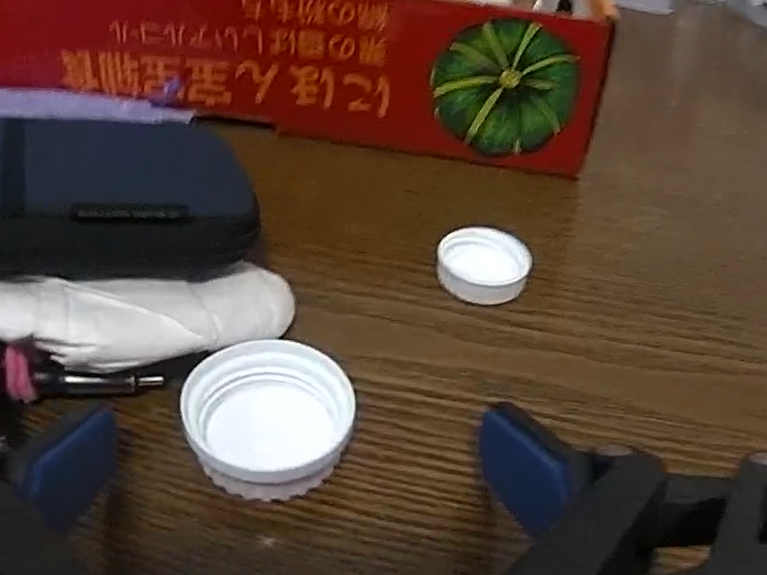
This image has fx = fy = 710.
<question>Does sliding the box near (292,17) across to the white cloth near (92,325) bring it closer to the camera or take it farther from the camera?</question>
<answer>Closer</answer>
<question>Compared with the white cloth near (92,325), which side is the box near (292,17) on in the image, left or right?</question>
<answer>Right</answer>
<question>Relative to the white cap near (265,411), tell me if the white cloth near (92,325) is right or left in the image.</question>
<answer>Left</answer>
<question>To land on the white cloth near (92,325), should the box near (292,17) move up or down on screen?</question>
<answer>Down</answer>
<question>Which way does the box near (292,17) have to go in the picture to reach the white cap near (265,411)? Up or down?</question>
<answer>Down</answer>
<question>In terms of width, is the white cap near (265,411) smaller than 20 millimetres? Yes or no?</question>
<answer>No</answer>
